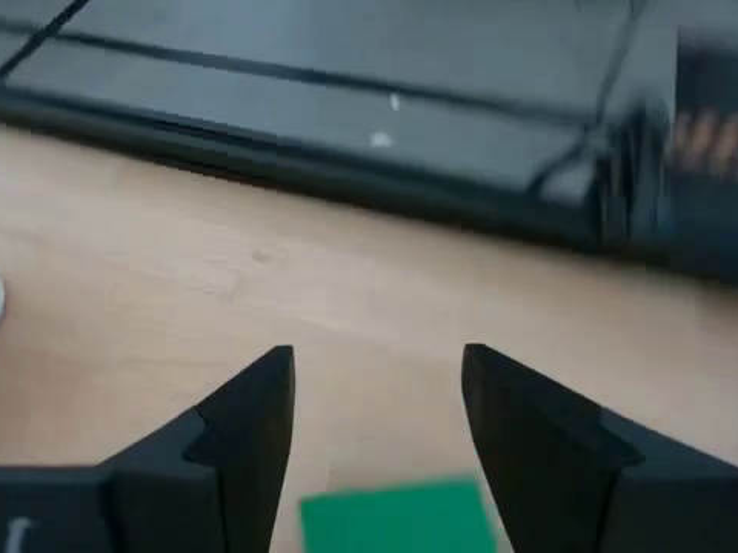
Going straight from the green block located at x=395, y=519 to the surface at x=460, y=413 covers 4.1 cm.
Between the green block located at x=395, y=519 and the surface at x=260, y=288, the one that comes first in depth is the green block located at x=395, y=519.
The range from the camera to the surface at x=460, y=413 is 17.4 cm.
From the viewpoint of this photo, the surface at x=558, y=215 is 20.3 cm away.
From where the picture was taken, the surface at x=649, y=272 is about 20.0 cm away.
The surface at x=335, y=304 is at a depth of 19.8 cm.
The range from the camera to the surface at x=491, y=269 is 20.3 cm.
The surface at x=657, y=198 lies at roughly 19.7 cm from the camera.
